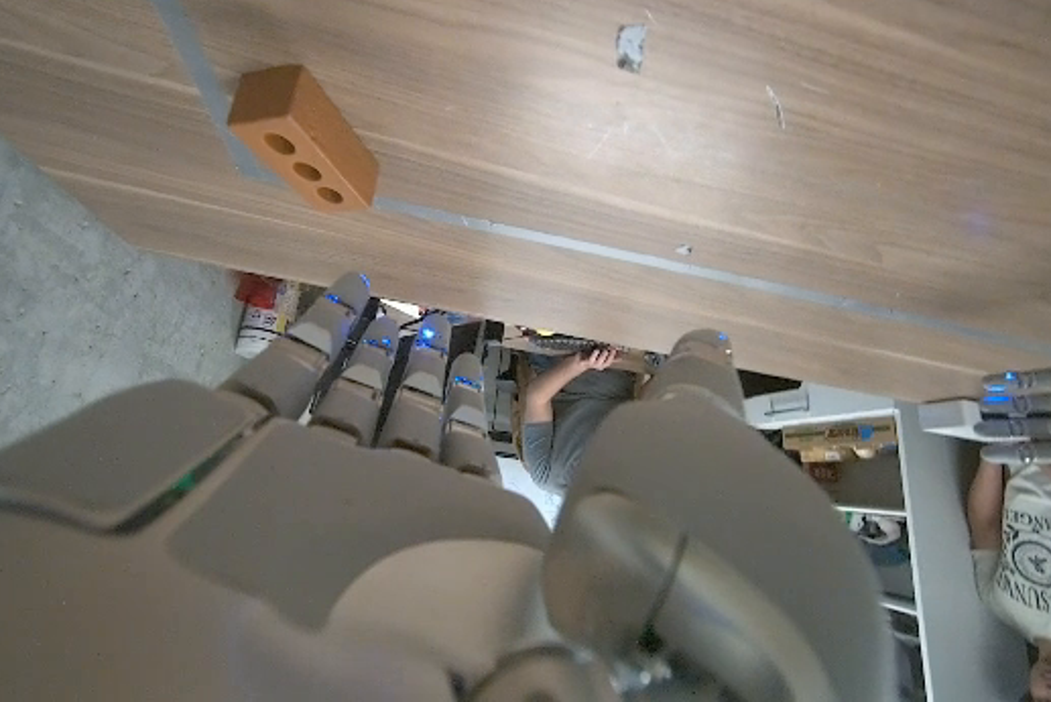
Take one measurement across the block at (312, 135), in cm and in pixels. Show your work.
True size ≈ 6.5 cm
Opposite edges: (276, 172), (338, 110)
Apparent size = sqrt((338 - 276)^2 + (172 - 110)^2) = 88 px
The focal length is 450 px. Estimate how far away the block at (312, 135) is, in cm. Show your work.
Depth = focal length * true size / apparent size = 450 * 6.5 / 88 = 33.2 cm
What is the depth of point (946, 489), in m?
2.03
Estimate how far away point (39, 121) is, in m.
0.42
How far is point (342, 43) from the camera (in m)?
0.30
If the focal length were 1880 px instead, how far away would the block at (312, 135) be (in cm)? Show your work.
Depth = focal length * true size / apparent size = 1880 * 6.5 / 88 = 138.9 cm
